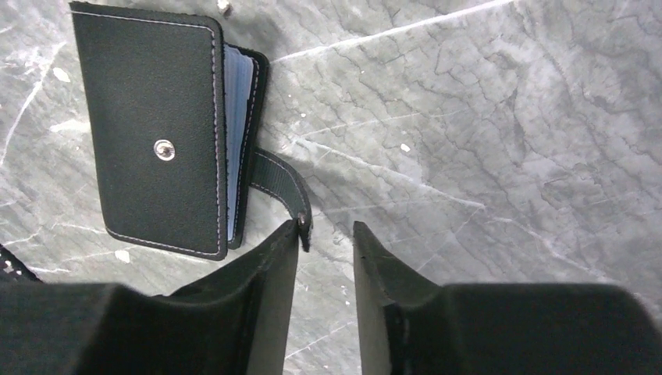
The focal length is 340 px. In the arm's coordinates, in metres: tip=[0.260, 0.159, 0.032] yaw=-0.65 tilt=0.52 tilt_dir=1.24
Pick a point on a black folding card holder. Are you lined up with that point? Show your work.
Black folding card holder: at (176, 83)
Going straight down, the gripper lands at: (333, 206)
Offset right in the image ≈ -0.055 m
Offset up in the image ≈ 0.061 m
Image right, in the arm's axes = (cos(yaw), sin(yaw)) = (cos(-0.65), sin(-0.65)) = (0.796, -0.605)
Image up, in the arm's axes = (-sin(yaw), cos(yaw)) = (0.605, 0.796)
Move = offset right × image right + offset up × image up = -0.055 × (0.796, -0.605) + 0.061 × (0.605, 0.796) = (-0.007, 0.082) m
New position = tip + move = (0.260, 0.159) + (-0.007, 0.082) = (0.253, 0.241) m
Distance to move = √((-0.007)² + 0.082²) = 0.082 m
Lined up (within 0.02 m)? 0.082 ≥ 0.02, so no
